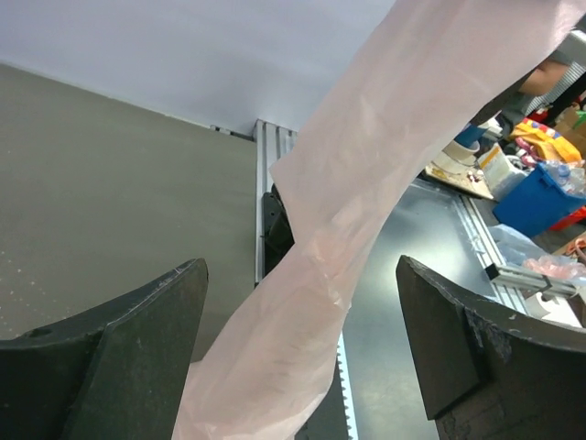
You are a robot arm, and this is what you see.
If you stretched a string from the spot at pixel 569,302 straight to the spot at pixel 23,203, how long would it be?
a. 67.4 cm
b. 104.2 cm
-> b
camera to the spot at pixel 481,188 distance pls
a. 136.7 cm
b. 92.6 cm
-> b
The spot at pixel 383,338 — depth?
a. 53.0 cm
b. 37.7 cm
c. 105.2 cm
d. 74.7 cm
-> a
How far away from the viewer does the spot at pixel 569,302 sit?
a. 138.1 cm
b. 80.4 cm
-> b
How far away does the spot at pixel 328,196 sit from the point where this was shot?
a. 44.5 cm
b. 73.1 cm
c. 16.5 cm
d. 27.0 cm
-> c
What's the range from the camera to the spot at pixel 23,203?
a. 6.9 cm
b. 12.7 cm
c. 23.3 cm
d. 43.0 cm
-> d
